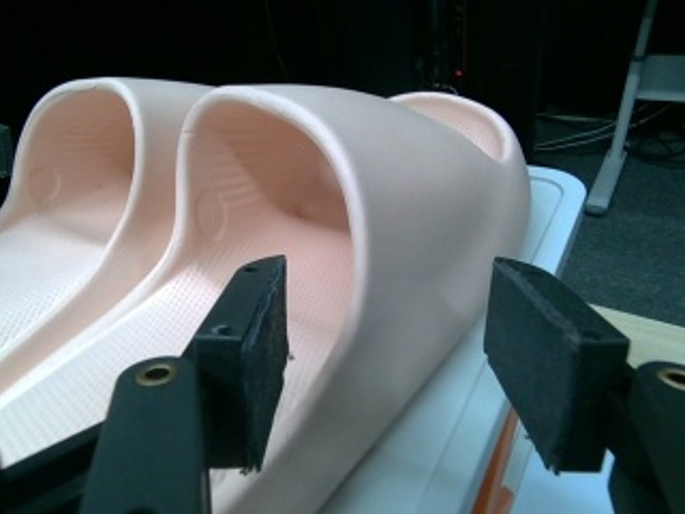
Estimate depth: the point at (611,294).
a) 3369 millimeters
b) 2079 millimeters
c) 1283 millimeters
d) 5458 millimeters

c)

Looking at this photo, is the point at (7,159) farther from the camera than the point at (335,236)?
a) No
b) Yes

b)

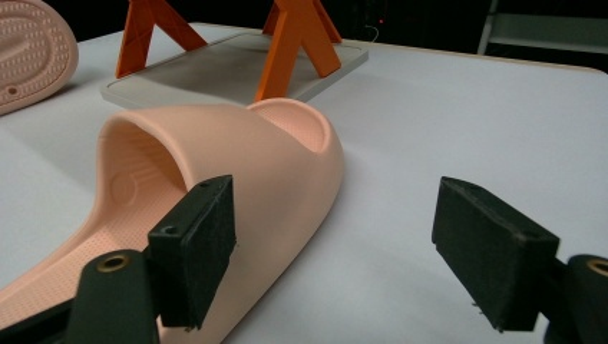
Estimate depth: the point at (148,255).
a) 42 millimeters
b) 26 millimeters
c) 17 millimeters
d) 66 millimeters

d)

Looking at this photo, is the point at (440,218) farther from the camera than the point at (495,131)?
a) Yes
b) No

b)

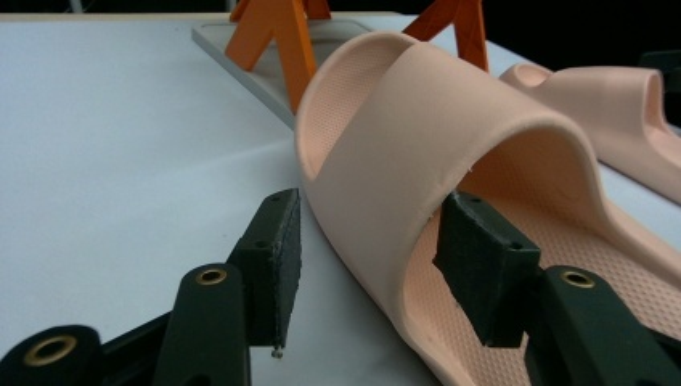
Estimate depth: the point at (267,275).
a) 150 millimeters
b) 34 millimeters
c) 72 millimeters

c)

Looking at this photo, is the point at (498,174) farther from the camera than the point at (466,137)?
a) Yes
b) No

a)

